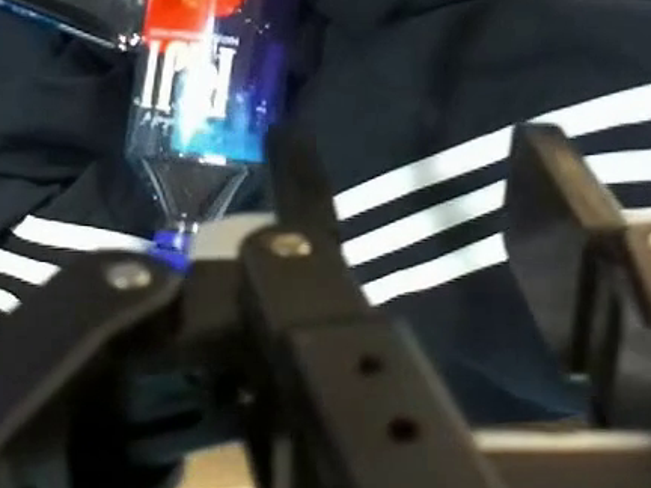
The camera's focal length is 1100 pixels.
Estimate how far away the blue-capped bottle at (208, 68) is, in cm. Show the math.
Physical span ≈ 6.6 cm
Edge pixels: (140, 58), (286, 80)
Span in the image = sqrt((286 - 140)^2 + (80 - 58)^2) = 148 px
Depth = focal length * physical span / span in the image = 1100 * 6.6 / 148 = 49.1 cm
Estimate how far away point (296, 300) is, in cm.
11.6
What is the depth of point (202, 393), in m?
0.119
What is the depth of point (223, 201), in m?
0.487
